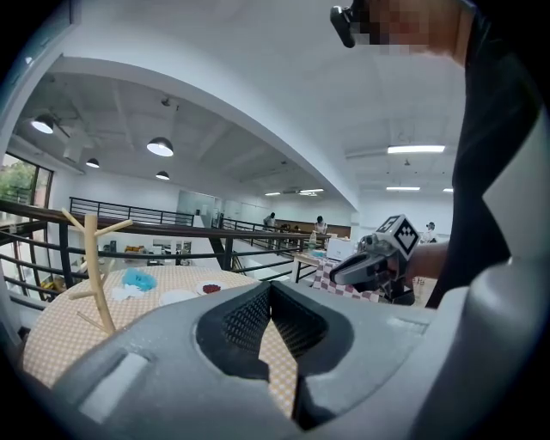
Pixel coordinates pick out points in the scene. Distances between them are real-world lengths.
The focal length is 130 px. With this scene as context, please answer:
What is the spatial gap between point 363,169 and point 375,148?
1107 millimetres

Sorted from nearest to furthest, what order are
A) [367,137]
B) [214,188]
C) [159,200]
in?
1. [367,137]
2. [159,200]
3. [214,188]

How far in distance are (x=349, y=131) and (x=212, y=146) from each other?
14.498ft

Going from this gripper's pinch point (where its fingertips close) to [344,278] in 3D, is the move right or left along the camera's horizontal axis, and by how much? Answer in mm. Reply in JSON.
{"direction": "right", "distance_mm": 122}

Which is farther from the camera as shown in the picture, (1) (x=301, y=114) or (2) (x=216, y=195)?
(2) (x=216, y=195)

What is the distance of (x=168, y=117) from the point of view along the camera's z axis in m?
2.493

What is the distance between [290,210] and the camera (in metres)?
6.458

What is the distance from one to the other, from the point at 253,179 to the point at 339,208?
4533mm

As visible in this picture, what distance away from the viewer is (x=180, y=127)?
303.4 centimetres

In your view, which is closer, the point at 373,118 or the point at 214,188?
the point at 373,118

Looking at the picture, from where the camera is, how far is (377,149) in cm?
282.2

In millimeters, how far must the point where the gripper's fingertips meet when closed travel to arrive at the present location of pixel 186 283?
673

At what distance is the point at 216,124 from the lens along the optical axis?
10.038ft

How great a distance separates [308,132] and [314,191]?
3.946m

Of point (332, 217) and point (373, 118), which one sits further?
point (332, 217)

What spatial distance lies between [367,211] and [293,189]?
3.554 meters

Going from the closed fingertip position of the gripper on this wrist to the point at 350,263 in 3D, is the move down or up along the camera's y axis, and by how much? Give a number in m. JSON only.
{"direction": "down", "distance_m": 0.054}

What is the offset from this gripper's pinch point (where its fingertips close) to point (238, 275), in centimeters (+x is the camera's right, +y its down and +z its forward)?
(-21.7, 31.4, 66.0)

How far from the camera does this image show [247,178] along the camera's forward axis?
6632 mm

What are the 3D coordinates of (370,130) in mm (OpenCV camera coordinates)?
(2391, -2109, 2323)

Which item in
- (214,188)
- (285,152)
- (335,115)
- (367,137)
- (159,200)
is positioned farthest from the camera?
(214,188)

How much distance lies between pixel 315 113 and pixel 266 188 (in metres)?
4.906

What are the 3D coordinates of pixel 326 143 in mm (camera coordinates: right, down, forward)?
(1266, -1703, 2597)

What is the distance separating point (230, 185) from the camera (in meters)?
6.566

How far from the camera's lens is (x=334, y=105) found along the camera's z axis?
1.951m

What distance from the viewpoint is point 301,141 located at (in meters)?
1.796

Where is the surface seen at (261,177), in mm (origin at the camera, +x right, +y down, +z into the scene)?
(-471, -1933, 6081)
